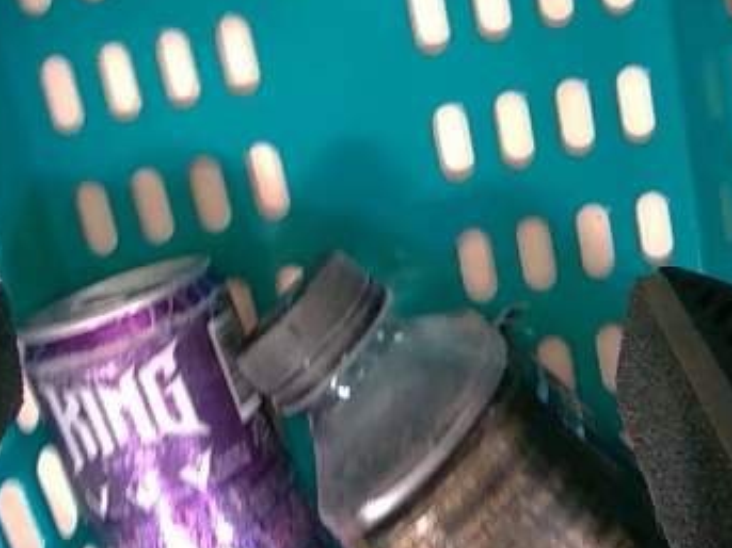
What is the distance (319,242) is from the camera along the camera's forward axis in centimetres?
25.2

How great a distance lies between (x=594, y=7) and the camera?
233mm

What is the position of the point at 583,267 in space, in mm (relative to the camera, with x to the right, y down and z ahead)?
(66, -2, 252)

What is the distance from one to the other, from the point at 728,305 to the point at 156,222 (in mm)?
184

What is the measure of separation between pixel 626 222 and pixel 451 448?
0.319ft

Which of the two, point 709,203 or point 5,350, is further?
point 709,203

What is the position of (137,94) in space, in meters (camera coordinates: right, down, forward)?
(-0.067, -0.053, 0.243)

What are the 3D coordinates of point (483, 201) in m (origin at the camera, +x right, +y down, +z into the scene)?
(0.035, -0.022, 0.248)

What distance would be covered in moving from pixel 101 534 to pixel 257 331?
0.067m

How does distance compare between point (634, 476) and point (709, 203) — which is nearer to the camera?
point (634, 476)

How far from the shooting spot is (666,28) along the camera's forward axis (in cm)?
23.2

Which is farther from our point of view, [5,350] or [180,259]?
[180,259]

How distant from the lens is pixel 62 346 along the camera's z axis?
0.203 meters

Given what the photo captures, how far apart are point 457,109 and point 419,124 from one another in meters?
0.012

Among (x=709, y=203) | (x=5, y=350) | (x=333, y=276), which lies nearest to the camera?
(x=5, y=350)

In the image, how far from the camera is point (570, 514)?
0.197m

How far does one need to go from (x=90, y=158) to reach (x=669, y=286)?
0.188 meters

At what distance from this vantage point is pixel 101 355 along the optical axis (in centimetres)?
20.2

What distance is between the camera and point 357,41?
0.779ft

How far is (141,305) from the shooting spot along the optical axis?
0.205 m

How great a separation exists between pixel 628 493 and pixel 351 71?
136 millimetres

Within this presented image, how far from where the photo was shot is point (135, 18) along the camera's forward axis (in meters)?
0.238

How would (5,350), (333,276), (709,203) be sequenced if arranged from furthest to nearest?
(709,203), (333,276), (5,350)
